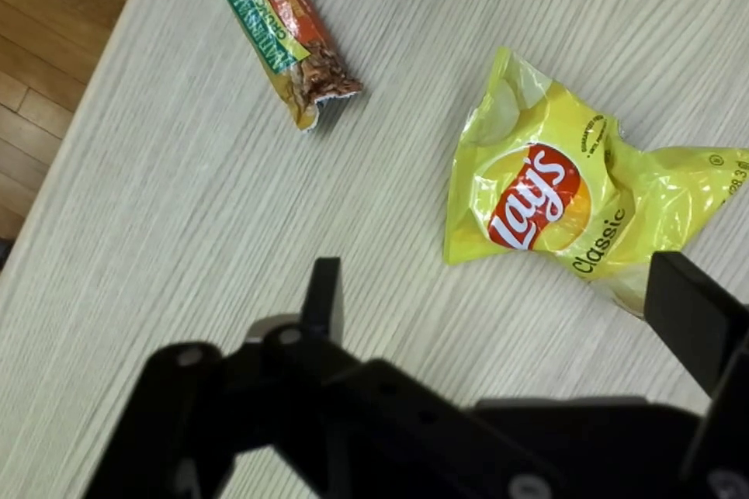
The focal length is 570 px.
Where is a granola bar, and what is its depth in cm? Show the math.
Position in the image: (275, 25)
Endpoints: (247, 38), (308, 1)
Span in the image = √((308 − 247)² + (38 − 1)²) = 71 px
Physical span ≈ 4.0 cm
Distance = focal length × physical span / span in the image = 570 × 4.0 / 71 = 32.1 cm
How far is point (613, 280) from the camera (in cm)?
27.2
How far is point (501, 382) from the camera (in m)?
0.35
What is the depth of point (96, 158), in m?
0.36
